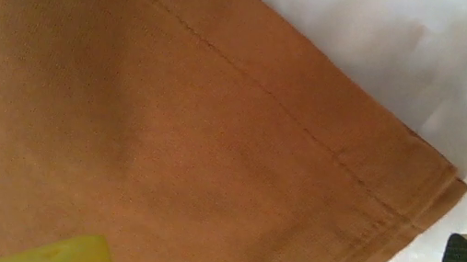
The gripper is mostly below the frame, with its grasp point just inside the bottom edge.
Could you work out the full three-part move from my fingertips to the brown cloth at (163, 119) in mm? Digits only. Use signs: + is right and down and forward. -38, -20, 38
